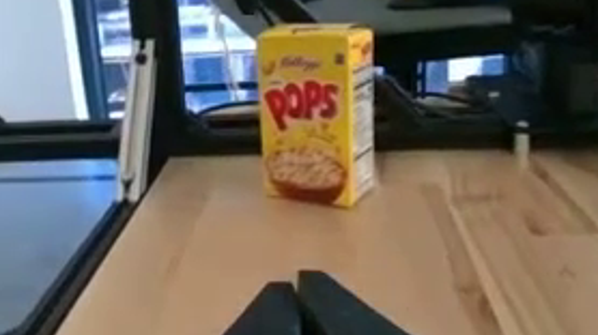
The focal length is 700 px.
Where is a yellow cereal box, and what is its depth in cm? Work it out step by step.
Position in the image: (317, 71)
Opposite edges: (316, 24), (316, 200)
Size in pixels = 200 - 24 = 176 px
Real size: about 12.7 cm
Depth = focal length * real size / size in pixels = 700 * 12.7 / 176 = 50.5 cm
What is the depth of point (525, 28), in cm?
60.6
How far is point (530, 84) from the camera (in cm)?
67.0
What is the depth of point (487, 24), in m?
0.871
